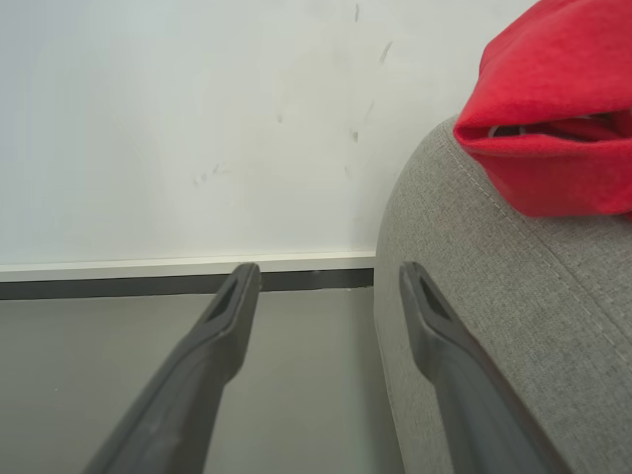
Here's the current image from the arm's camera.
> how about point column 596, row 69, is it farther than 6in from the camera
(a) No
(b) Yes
(a)
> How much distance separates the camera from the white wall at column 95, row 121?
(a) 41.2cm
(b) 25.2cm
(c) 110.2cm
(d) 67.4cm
(a)
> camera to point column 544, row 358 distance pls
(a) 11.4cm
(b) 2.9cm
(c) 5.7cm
(a)
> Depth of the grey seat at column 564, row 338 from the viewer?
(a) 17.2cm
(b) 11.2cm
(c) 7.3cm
(b)
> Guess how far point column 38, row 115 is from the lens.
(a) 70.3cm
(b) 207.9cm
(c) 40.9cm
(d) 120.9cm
(c)
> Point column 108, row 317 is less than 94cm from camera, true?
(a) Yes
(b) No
(a)
